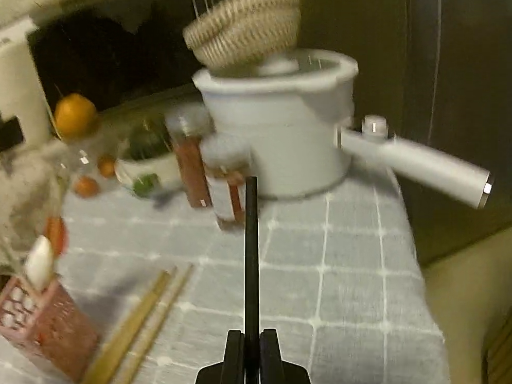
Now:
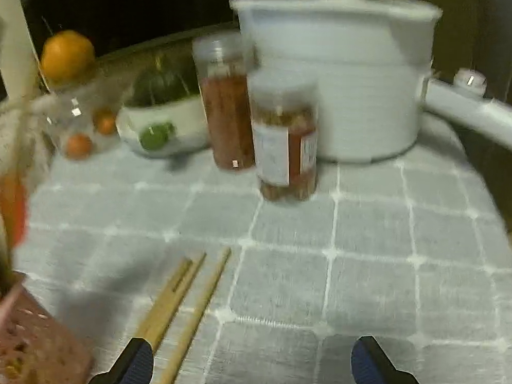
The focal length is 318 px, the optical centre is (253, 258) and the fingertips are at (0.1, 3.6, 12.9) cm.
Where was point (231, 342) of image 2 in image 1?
[189, 323]
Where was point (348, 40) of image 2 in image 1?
[274, 110]
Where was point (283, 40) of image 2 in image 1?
[228, 114]
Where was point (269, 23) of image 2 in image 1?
[217, 101]
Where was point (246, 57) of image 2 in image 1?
[205, 125]
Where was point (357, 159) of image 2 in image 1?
[292, 195]
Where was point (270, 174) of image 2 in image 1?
[221, 212]
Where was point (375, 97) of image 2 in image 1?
[299, 149]
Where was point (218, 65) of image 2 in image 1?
[184, 133]
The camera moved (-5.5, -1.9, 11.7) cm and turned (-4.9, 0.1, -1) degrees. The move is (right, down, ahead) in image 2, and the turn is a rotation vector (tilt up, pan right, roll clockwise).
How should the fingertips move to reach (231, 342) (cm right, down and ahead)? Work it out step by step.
Same point in image 1: (189, 323)
Lens distortion: small
Without the rotation = (189, 323) rotated by (4.9, -0.1, 1) degrees = (188, 294)
Shift in y = 294 - 342 = -48 px
Pixels from centre = 294 - 258 = 36 px
Depth = (focal length * move down - pixels from centre * move ahead) / shift = (318 * (-1.9) - 36 * 11.7) / (-48) = (-604.2 - 421.2) / (-48) = -1025.4 / (-48) = 21.4 cm
Right of the camera ≈ -1.6 cm
Down from the camera ≈ 5.9 cm
Offset = (right, down, depth) - fingertips = (-1.6, 5.9, 21.4) - (0.1, 3.6, 12.9) = (-1.7, 2.3, 8.5) cm
Between the fingers? no
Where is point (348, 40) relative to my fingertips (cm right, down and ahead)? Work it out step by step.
Same point in image 1: (274, 110)
Lens distortion: too large to triangulate
Estimated depth ≈ 21.1 cm
Right of the camera ≈ 7.9 cm
Down from the camera ≈ -18.2 cm
Offset = (right, down, depth) - fingertips = (7.9, -18.2, 21.1) - (0.1, 3.6, 12.9) = (7.8, -21.8, 8.2) cm
Between the fingers? no
